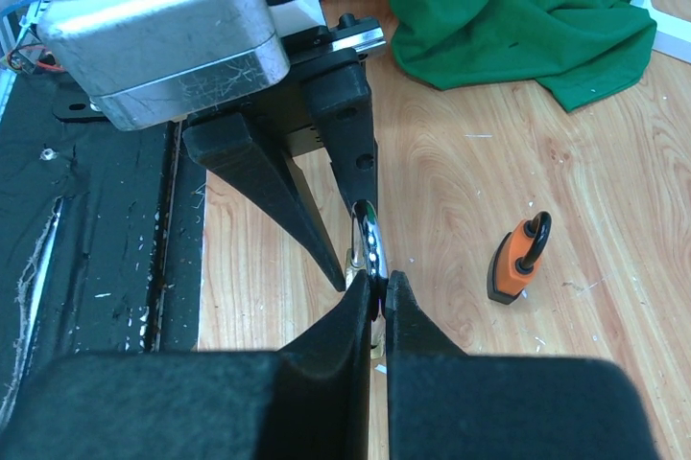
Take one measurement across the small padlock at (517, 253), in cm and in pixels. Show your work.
Physical size ~ 5.6 cm
Edge pixels: (502, 303), (529, 220)
Size in the image = sqrt((529 - 502)**2 + (303 - 220)**2) = 87 px
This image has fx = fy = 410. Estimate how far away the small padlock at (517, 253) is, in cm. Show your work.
Depth = focal length * physical size / size in the image = 410 * 5.6 / 87 = 26.4 cm
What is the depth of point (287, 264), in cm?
27.6
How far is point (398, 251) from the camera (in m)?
0.286
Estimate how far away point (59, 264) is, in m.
0.263
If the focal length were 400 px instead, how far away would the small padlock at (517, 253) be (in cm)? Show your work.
Depth = focal length * physical size / size in the image = 400 * 5.6 / 87 = 25.7 cm
